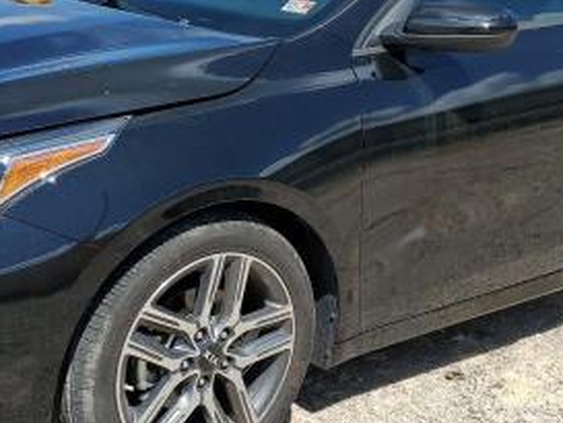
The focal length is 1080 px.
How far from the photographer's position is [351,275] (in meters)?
3.07

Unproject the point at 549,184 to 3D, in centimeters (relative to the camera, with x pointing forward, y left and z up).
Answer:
(352, -87, 9)

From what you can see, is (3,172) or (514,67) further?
(514,67)

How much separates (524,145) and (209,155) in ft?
3.92

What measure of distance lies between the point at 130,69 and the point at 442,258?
3.79ft

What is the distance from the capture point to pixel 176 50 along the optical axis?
9.35 feet

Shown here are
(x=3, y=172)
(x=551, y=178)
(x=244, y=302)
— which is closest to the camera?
(x=3, y=172)

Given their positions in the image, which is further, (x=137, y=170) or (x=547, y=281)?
(x=547, y=281)

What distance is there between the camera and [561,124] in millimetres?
3488

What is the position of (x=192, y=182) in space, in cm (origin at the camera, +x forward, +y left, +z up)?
(263, 22, 7)

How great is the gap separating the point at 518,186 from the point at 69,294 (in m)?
1.57

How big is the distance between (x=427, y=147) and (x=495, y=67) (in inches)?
15.4

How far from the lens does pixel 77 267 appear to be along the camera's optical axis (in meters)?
2.49

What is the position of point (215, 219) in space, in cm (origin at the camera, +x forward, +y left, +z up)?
(276, 17, -2)

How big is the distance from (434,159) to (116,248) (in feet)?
3.48

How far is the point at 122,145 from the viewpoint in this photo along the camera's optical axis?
2.57m

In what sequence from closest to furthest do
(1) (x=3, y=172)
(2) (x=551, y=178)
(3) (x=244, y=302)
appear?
(1) (x=3, y=172)
(3) (x=244, y=302)
(2) (x=551, y=178)

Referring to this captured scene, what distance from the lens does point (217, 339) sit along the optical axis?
2871 mm

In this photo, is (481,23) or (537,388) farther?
(537,388)

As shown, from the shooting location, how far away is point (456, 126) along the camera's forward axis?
10.5 ft

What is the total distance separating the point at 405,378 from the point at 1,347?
1609 millimetres

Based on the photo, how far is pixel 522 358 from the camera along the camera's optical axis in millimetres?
3869

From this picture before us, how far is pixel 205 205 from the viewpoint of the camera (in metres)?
2.68
